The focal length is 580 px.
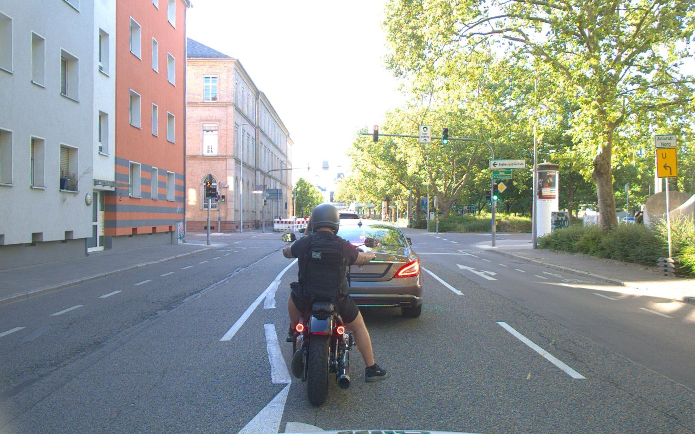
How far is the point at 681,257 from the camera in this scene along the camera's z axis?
14.8 meters

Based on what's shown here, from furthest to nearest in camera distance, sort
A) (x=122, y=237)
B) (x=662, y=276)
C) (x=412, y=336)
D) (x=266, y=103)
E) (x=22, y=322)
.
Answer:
(x=266, y=103), (x=122, y=237), (x=662, y=276), (x=22, y=322), (x=412, y=336)

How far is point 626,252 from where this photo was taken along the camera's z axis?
60.4 feet

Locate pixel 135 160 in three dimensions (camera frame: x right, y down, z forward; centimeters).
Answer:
(-885, -206, 2376)

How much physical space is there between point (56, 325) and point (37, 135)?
9665 millimetres

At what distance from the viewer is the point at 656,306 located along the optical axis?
10556 mm

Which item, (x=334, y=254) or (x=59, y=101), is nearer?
(x=334, y=254)

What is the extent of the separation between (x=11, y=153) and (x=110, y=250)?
24.5 ft

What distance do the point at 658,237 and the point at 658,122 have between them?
715cm

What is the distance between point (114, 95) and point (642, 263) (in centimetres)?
1885

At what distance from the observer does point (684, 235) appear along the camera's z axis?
1540 cm

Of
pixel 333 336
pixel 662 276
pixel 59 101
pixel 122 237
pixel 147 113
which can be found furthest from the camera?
pixel 147 113

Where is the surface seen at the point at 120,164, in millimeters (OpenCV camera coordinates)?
(-8824, -1778, 22177)

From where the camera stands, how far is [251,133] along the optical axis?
57.8 meters

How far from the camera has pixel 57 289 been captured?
12480 mm

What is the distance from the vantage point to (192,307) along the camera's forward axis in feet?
32.3

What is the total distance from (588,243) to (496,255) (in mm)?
4059

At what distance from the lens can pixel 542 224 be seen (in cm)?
3223

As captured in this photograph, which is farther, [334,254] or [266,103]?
[266,103]

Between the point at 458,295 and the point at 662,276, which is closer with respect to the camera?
the point at 458,295

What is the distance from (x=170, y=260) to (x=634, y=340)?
1642cm

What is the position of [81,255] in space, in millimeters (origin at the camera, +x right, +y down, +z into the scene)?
(-8933, 1334, 19228)

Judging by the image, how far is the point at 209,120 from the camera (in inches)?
1893
